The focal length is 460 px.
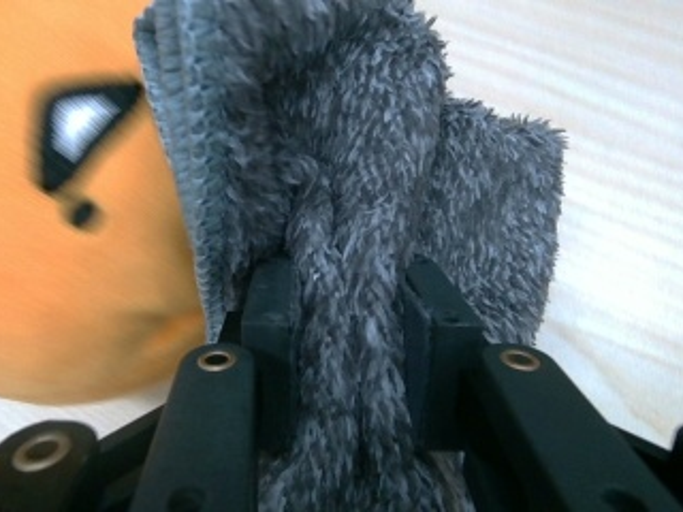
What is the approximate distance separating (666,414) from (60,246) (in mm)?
195

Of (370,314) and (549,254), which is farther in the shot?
(549,254)

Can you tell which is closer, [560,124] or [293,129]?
[293,129]

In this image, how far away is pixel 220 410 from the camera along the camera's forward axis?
0.06m

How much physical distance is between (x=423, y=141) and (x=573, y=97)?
0.15 metres

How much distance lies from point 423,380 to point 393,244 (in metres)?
0.03

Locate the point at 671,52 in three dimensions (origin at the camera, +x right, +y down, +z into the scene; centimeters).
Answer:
(15.0, -9.3, 22.5)

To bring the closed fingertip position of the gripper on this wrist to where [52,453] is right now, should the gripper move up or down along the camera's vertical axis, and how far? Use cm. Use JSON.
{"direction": "down", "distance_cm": 1.7}

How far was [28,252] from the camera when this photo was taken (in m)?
0.10

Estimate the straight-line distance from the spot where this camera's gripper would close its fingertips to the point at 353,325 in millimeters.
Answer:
25

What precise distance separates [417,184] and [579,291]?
11.3 centimetres

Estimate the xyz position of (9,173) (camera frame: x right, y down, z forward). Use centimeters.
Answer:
(-7.5, -1.9, 9.8)

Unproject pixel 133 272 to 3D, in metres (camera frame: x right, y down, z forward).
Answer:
(-0.044, 0.003, 0.093)

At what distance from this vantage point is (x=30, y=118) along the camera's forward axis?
0.281 feet

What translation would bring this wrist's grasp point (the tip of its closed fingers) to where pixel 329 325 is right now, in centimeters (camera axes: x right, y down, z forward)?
(-0.1, 0.4, -2.6)

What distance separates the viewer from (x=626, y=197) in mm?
196

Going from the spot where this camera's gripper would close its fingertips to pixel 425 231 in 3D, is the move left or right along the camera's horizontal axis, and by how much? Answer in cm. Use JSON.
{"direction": "right", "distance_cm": 2.2}

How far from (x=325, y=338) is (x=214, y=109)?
1.79 inches

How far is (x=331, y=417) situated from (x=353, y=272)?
0.03 m

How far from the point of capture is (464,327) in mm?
77

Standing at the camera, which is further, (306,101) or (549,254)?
(549,254)

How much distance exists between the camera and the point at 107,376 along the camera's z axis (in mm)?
106

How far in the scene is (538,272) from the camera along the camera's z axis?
0.13 m

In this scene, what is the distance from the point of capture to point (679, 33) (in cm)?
22.9

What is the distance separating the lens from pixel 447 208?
125mm

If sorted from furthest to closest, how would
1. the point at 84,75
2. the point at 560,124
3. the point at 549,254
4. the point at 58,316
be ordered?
the point at 560,124, the point at 549,254, the point at 58,316, the point at 84,75

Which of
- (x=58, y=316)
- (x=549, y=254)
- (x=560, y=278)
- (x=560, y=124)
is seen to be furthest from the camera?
(x=560, y=124)
